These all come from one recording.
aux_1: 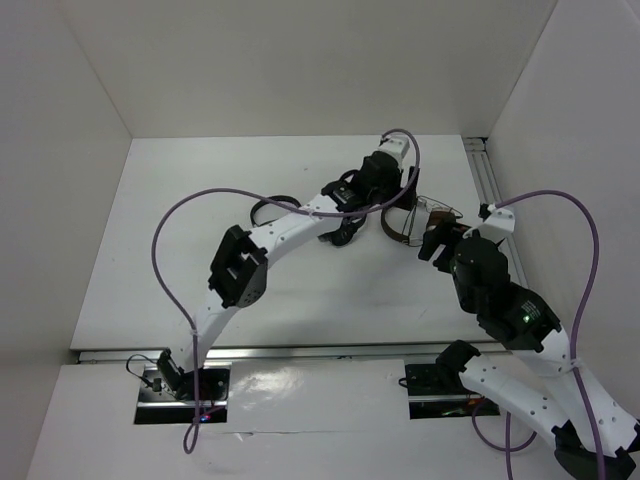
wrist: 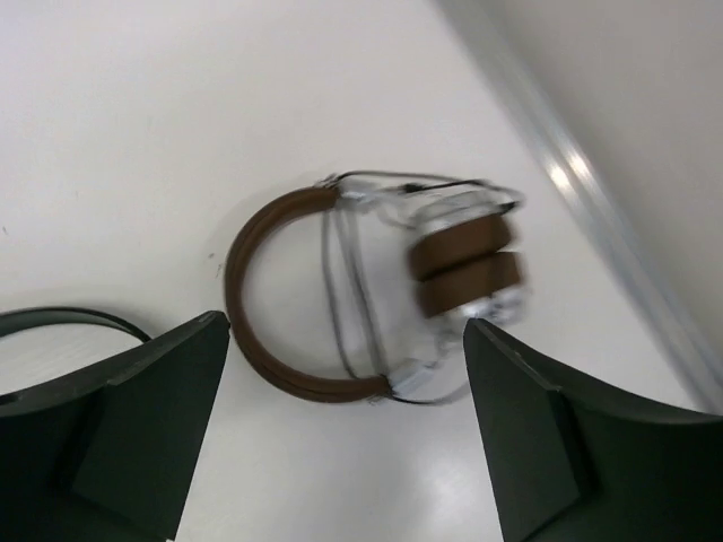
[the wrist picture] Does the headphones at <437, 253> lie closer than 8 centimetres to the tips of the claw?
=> no
